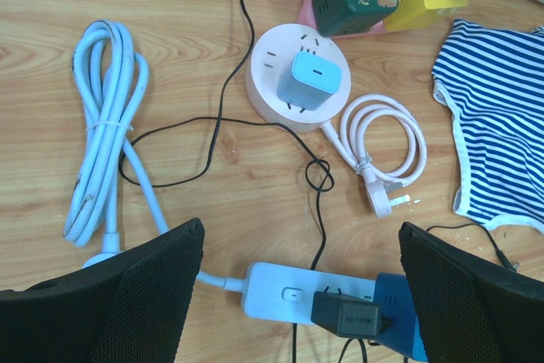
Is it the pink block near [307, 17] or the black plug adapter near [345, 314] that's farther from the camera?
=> pink block
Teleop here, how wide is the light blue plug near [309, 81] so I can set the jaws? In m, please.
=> 0.044
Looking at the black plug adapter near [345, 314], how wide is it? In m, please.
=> 0.028
